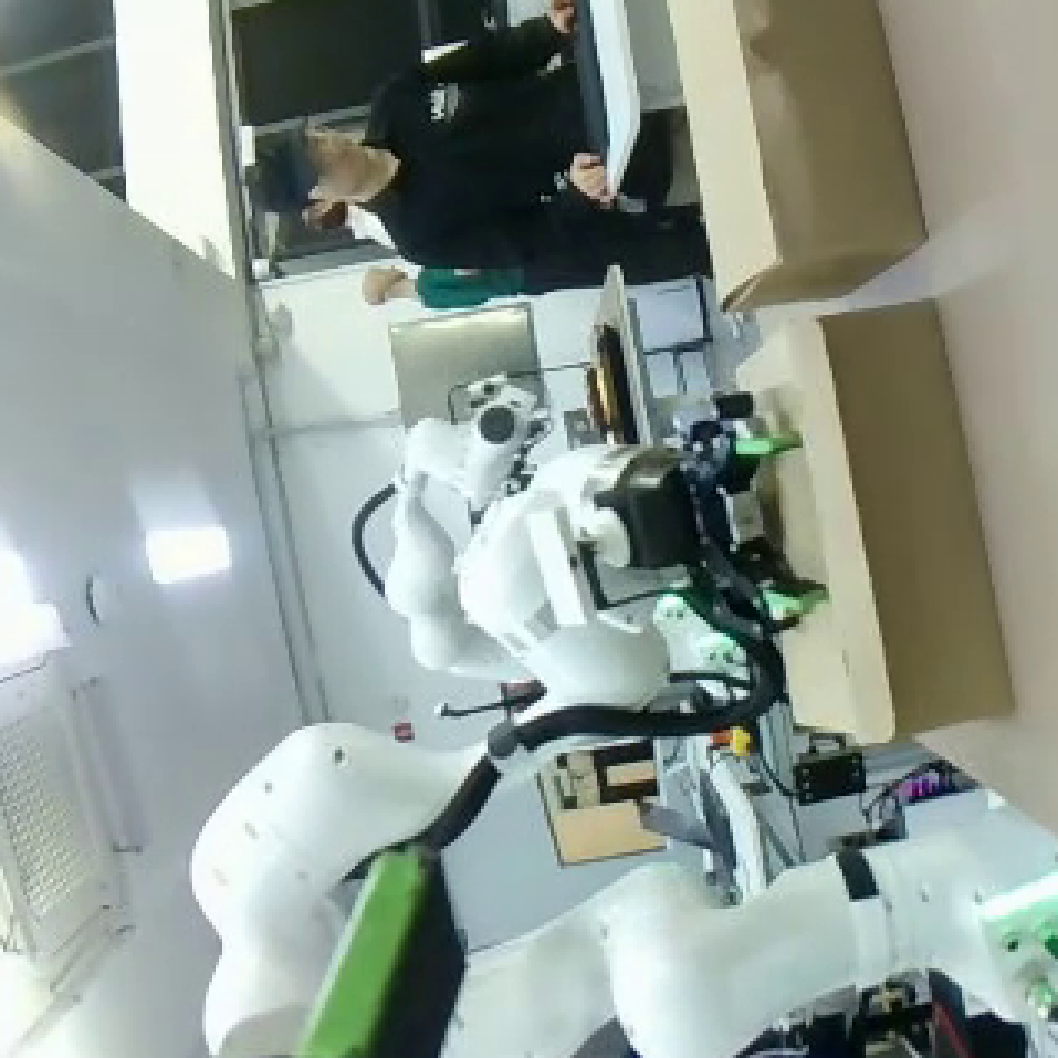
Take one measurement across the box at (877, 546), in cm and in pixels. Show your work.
True size ≈ 23.3 cm
Endpoints: (841, 317), (907, 733)
Apparent size = sqrt((907 - 841)^2 + (733 - 317)^2) = 421 px
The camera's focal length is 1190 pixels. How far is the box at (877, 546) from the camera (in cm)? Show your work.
Depth = focal length * true size / apparent size = 1190 * 23.3 / 421 = 65.9 cm
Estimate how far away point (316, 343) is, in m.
5.997
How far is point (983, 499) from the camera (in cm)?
64.7
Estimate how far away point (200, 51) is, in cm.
522.9
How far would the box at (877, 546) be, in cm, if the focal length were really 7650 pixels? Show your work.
Depth = focal length * true size / apparent size = 7650 * 23.3 / 421 = 423.4 cm
